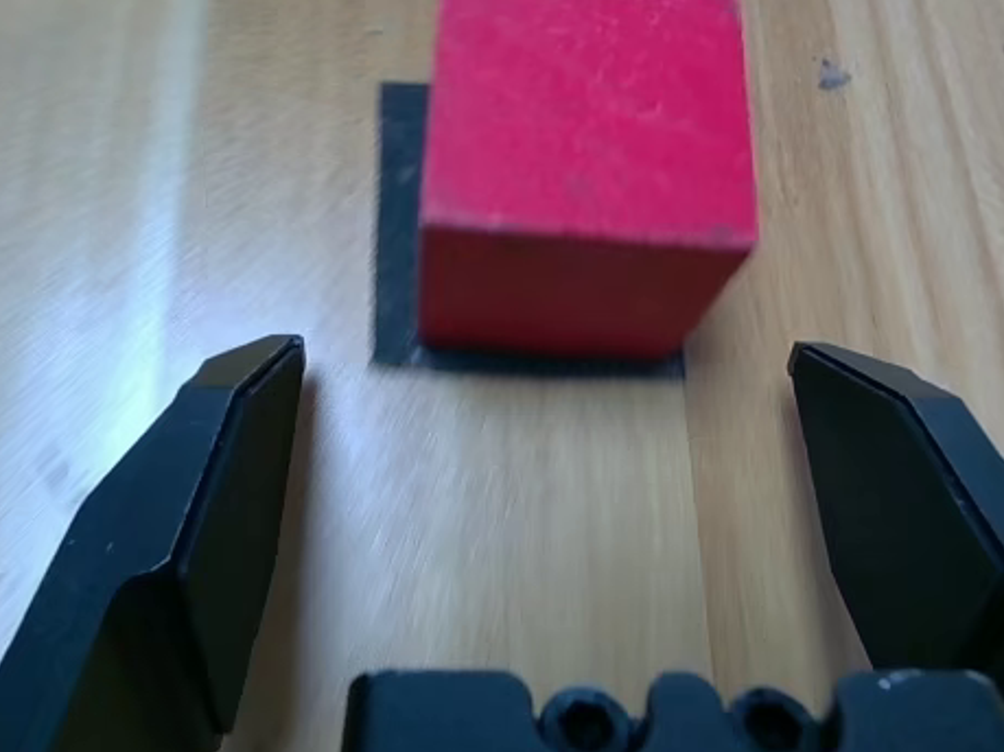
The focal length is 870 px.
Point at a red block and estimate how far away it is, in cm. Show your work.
Location: (589, 156)
Edge pixels: (426, 149), (755, 175)
Span in pixels = √((755 - 426)² + (175 - 149)²) = 330 px
Actual span ≈ 4.1 cm
Distance from the camera = focal length × actual span / span in pixels = 870 × 4.1 / 330 = 10.8 cm
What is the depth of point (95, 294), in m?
0.14
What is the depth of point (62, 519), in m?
0.12
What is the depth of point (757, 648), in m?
0.12
